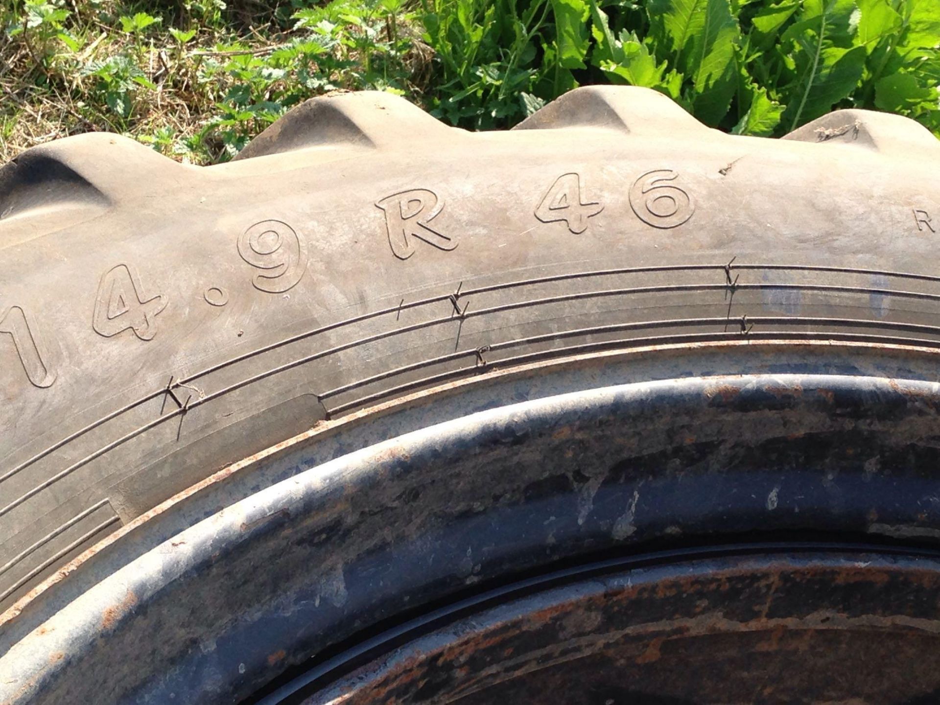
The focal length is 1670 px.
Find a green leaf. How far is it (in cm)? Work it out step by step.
Location: (823, 82)
Edge pixels: (787, 120), (858, 46)
Size in pixels = sqrt((858 - 787)**2 + (120 - 46)**2) = 103 px
Real size ~ 10.0 cm
Distance = focal length * real size / size in pixels = 1670 * 10.0 / 103 = 162.1 cm
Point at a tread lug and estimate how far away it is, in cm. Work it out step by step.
Location: (346, 124)
Edge pixels: (239, 152), (451, 128)
Size in pixels = sqrt((451 - 239)**2 + (152 - 128)**2) = 213 px
Real size ~ 15.4 cm
Distance = focal length * real size / size in pixels = 1670 * 15.4 / 213 = 120.7 cm
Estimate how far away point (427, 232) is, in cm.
110.1
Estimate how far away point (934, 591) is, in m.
1.138
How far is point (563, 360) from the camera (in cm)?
107.2
